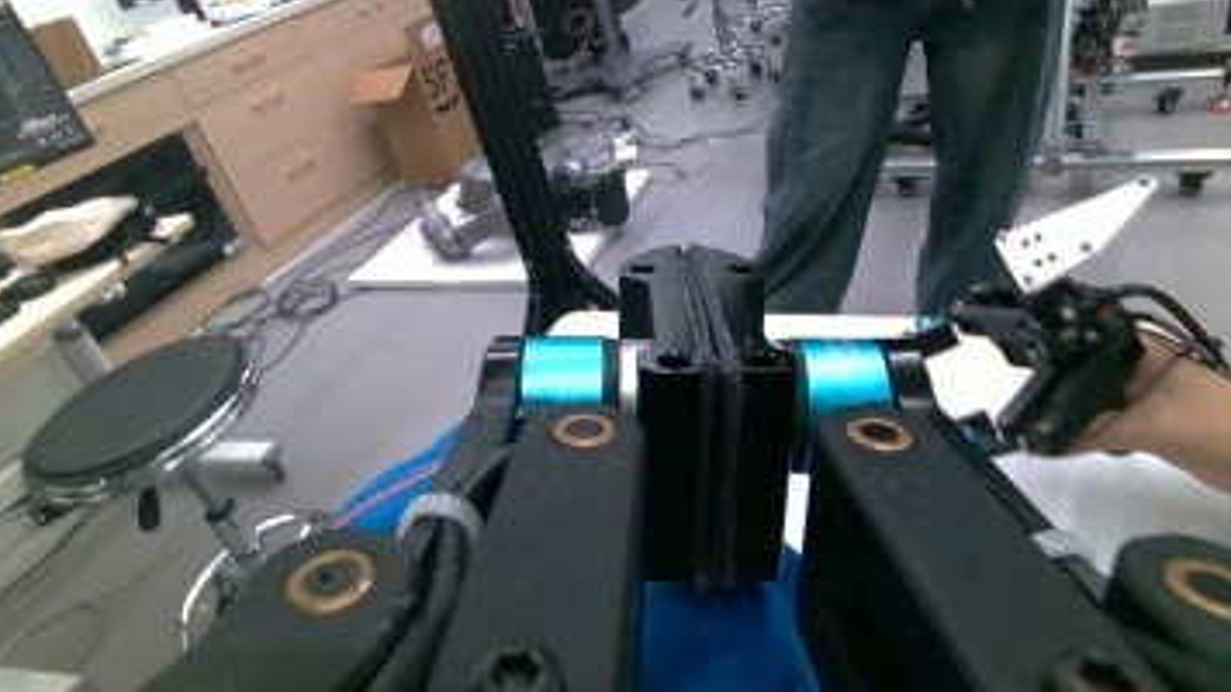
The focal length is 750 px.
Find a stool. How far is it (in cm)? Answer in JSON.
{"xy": [129, 430], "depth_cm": 101.2}
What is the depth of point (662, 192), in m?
2.549
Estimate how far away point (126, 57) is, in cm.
251.1
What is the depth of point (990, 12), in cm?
110.8
